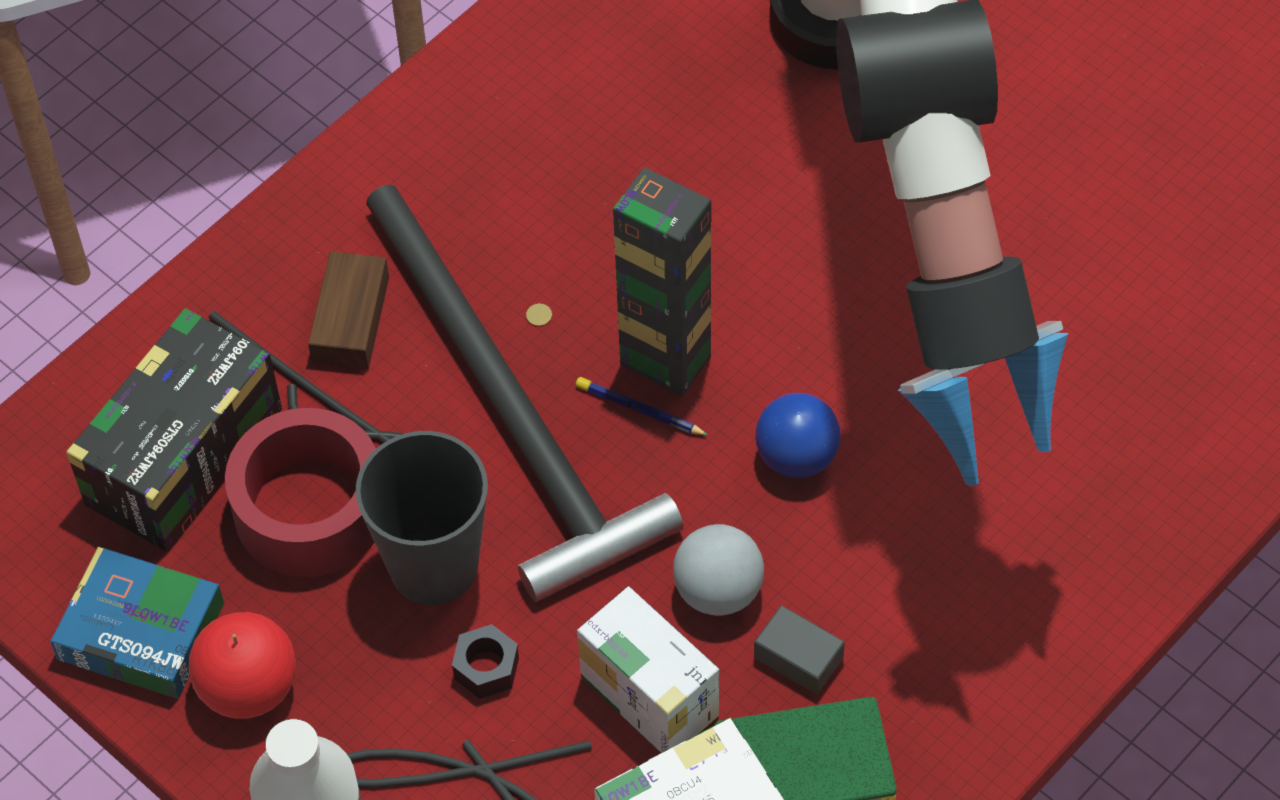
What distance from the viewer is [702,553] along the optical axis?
200.1cm

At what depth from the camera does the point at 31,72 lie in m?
3.350

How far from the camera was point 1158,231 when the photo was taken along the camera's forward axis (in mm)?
2193

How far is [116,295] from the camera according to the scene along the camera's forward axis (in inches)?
125.88

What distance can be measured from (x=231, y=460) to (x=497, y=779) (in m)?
0.280

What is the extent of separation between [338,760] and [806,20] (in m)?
0.706

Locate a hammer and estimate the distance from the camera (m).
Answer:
(522, 422), 2.092 m

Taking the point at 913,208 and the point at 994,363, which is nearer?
the point at 913,208

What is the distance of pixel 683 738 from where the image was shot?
1.981 m

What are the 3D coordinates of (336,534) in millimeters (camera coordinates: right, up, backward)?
(-197, -87, -2026)

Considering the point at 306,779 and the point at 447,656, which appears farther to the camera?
the point at 447,656

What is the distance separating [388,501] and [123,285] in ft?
4.079

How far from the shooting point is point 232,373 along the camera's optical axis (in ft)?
6.762

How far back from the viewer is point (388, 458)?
200.2 cm

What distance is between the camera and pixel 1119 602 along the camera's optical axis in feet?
6.695

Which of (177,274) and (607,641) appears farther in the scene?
(177,274)

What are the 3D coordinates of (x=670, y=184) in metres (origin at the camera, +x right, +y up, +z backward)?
(0.019, 0.138, -1.991)

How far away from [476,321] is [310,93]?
4.084ft

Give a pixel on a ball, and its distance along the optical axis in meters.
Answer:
(718, 569), 1.996 meters
